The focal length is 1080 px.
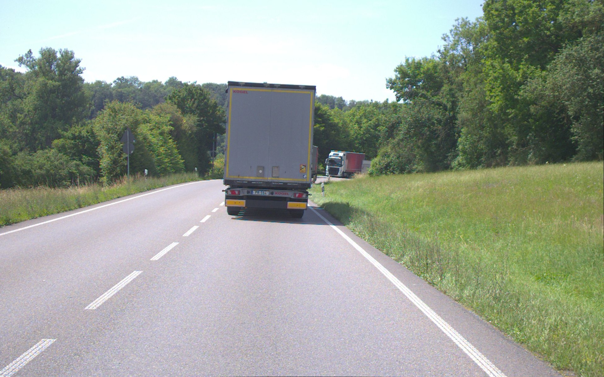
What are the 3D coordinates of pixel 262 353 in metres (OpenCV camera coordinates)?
(-0.30, 1.36, 8.70)

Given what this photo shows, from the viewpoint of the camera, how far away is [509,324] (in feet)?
34.1

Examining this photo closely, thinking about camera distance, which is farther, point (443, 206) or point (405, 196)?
point (405, 196)

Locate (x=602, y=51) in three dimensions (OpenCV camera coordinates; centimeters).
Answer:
(1858, -816, 6628)

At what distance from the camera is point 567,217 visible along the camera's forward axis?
24.6 meters

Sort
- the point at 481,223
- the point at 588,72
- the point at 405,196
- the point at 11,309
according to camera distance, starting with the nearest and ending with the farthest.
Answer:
the point at 11,309 → the point at 481,223 → the point at 405,196 → the point at 588,72

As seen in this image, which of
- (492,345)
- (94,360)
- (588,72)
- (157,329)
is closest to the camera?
(94,360)

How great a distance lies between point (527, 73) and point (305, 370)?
223 ft

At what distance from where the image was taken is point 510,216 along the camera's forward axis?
25.3 meters

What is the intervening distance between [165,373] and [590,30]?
242ft

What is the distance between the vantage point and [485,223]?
25163mm

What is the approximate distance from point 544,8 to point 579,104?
909 cm

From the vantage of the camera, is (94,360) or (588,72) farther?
(588,72)

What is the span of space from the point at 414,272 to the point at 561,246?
5133 mm

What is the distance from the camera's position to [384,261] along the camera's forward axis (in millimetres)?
17464

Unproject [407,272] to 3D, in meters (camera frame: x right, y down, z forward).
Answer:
(1.57, 1.28, 15.76)

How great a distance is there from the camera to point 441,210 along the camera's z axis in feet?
109

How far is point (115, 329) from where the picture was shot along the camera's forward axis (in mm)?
9838

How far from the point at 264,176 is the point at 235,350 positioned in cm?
2190

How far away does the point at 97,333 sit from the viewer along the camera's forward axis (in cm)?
948

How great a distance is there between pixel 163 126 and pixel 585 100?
30288 mm

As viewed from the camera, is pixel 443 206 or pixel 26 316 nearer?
pixel 26 316

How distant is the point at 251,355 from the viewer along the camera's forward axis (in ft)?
28.1
